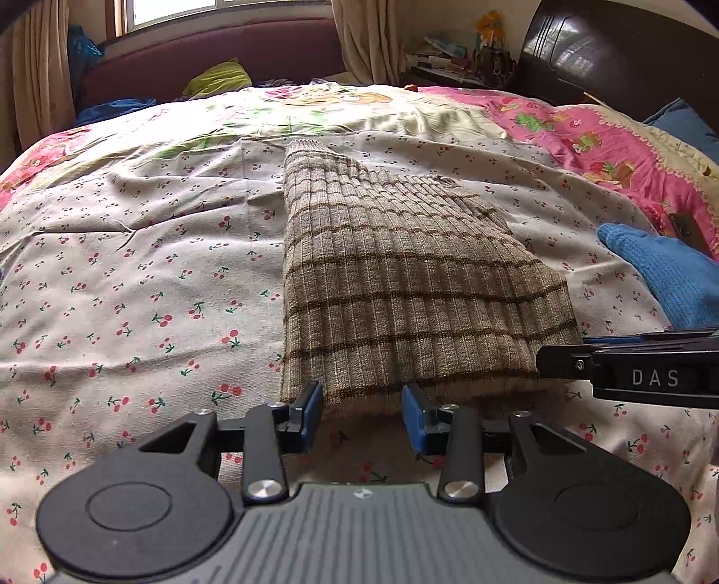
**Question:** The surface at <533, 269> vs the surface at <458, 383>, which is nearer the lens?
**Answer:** Between the surface at <533, 269> and the surface at <458, 383>, the one more in the foreground is the surface at <458, 383>.

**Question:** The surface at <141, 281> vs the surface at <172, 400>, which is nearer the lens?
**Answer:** Between the surface at <141, 281> and the surface at <172, 400>, the one more in the foreground is the surface at <172, 400>.

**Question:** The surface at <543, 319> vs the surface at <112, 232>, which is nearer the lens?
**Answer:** Between the surface at <543, 319> and the surface at <112, 232>, the one more in the foreground is the surface at <543, 319>.

